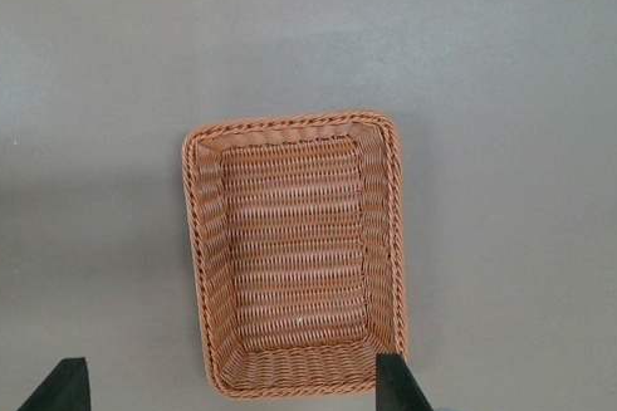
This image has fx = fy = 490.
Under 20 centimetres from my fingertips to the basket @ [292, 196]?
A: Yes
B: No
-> B
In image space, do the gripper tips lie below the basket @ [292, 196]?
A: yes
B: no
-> A
